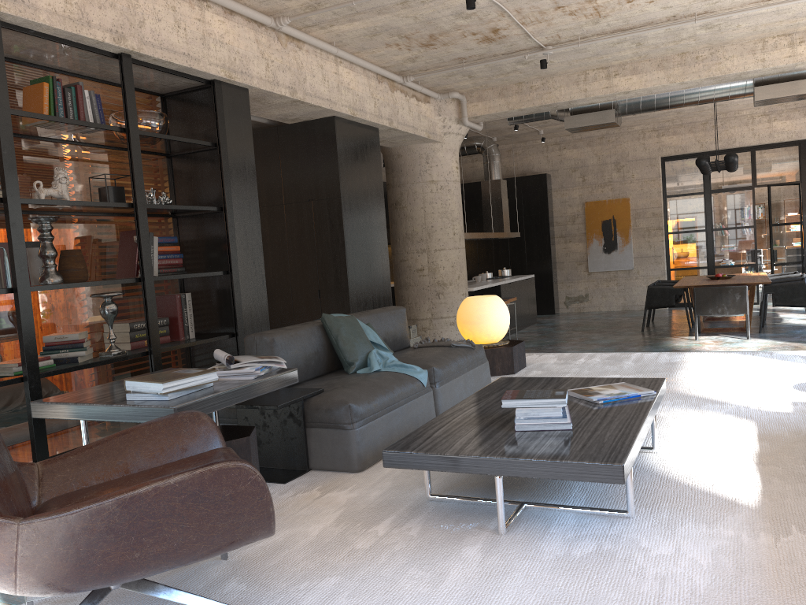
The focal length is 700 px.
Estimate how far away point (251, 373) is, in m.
3.220
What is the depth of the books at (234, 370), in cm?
321.9
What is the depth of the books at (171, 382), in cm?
285.2
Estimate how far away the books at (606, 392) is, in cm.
333.6
